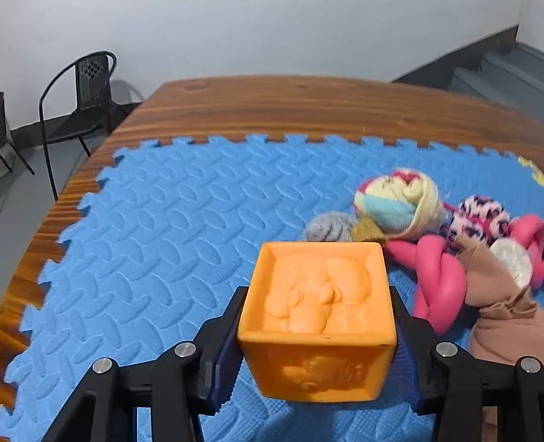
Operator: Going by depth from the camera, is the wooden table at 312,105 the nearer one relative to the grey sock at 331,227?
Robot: No.
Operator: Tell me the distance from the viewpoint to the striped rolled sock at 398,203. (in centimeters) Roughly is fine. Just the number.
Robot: 18
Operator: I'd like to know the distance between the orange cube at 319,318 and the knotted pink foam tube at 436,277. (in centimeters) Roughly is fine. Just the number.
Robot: 8
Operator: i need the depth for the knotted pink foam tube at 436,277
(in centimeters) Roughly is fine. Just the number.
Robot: 14
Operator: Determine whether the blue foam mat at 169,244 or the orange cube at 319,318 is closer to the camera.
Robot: orange cube
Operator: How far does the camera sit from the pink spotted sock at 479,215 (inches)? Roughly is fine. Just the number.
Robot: 7
